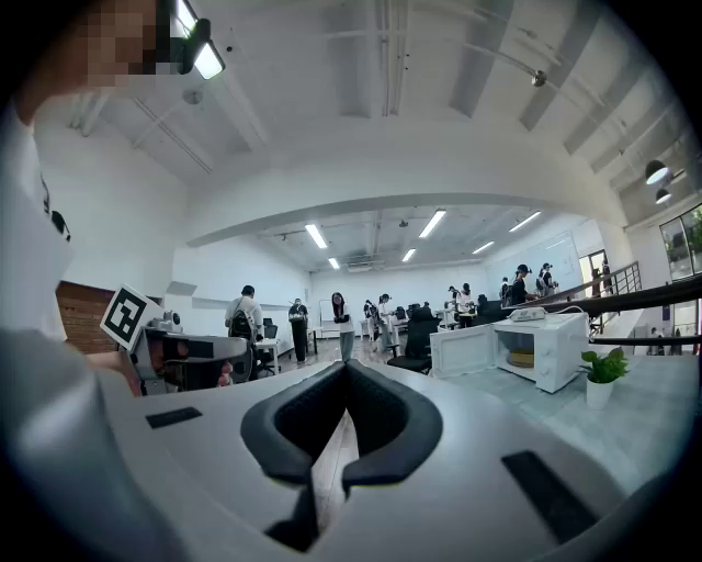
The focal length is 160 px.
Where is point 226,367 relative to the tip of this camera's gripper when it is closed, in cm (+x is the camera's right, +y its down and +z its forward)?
(-16.0, 6.8, 7.2)

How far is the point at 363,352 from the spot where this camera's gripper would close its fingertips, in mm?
4541

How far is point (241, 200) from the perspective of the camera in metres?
1.585

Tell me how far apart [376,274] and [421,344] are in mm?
3591

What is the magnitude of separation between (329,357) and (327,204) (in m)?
3.774

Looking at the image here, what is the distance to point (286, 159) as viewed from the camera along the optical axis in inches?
63.60

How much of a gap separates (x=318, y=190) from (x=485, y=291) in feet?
21.444

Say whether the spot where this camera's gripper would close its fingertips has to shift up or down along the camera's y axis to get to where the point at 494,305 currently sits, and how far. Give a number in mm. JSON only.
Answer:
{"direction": "down", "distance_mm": 193}

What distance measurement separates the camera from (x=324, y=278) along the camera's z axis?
5.763 meters

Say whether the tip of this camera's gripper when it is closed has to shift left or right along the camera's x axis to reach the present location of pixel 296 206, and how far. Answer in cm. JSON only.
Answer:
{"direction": "left", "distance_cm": 49.9}

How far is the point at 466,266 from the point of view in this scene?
17.448 ft

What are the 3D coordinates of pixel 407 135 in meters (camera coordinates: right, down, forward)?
(0.672, -1.648, 1.515)

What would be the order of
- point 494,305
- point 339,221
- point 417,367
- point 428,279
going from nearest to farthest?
point 494,305
point 417,367
point 339,221
point 428,279

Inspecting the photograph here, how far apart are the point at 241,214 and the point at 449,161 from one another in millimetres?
2313

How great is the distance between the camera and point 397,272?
5.539 metres

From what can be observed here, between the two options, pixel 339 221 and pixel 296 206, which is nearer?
pixel 296 206

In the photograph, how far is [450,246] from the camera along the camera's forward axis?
5.432m

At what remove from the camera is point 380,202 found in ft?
4.909

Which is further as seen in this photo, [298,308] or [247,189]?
[298,308]

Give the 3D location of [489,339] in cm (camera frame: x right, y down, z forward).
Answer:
(77.5, 34.3, 72.4)

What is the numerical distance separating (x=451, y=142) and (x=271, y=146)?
223.5cm

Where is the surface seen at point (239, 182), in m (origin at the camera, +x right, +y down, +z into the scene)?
(-1.339, -1.159, 1.643)

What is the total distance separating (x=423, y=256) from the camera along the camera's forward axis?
5464 millimetres

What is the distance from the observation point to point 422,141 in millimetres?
1486

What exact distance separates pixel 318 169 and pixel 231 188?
1.130m

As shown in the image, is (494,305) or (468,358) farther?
(494,305)

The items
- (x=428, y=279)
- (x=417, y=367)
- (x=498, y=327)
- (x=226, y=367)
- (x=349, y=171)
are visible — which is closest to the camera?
(x=226, y=367)
